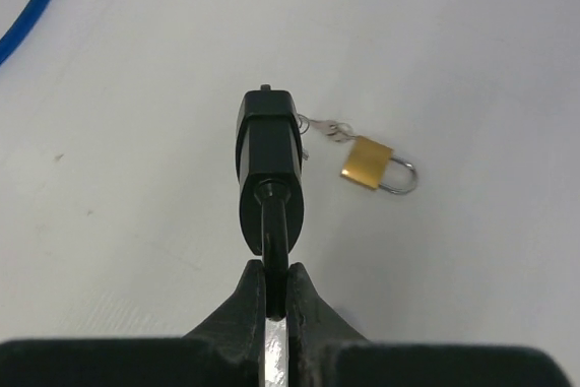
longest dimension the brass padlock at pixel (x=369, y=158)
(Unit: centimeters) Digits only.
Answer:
5.7
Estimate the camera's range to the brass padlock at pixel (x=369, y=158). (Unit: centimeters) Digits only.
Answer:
31.6
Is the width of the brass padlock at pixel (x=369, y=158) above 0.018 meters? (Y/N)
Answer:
Y
